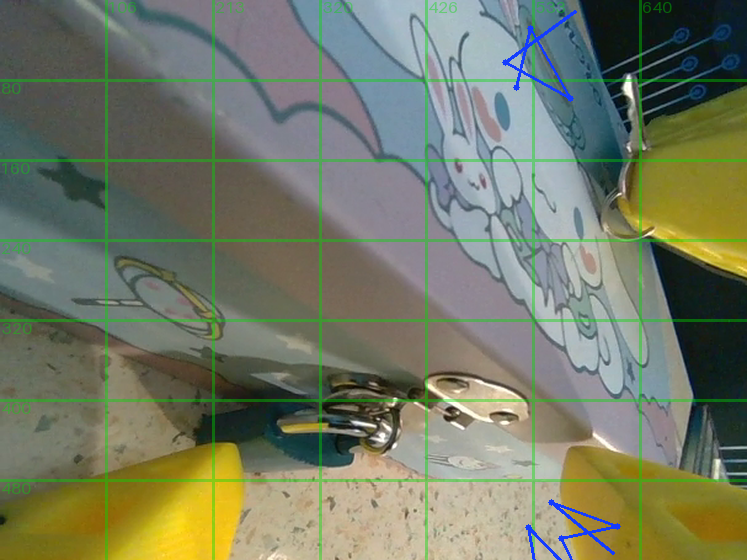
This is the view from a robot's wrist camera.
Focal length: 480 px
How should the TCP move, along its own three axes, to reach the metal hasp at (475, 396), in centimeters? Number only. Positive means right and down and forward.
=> (1.2, -2.2, -0.5)
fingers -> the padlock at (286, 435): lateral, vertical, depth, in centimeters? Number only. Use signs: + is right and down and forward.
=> (-2.2, -0.6, 0.3)
